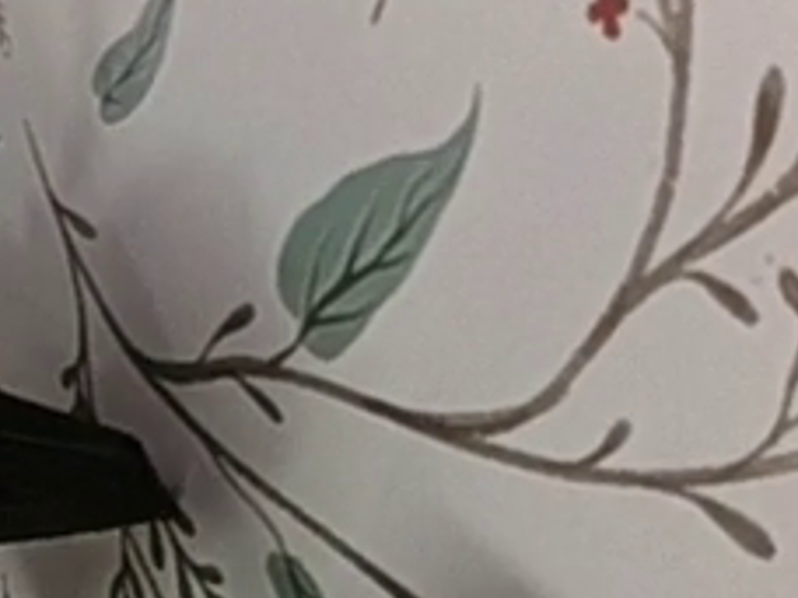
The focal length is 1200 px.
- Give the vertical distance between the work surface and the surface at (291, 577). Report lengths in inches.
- Approximately 0.0 in
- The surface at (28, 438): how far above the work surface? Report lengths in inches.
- Approximately 0.7 in
